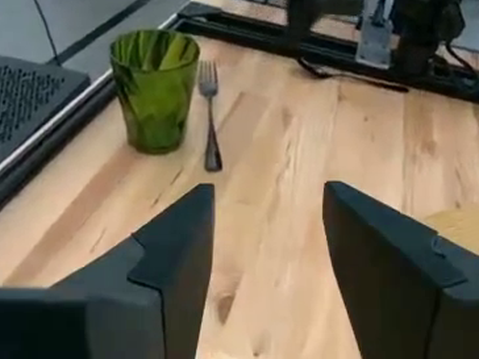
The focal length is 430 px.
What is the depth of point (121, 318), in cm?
4.1
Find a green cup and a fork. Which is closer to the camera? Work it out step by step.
Green cup: pixel (154, 53), depth ≈ 46.9 cm
Fork: pixel (209, 87), depth ≈ 58.4 cm
Comparison: 46.9 < 58.4
Answer: green cup
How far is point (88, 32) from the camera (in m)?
2.264
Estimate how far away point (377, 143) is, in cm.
53.0
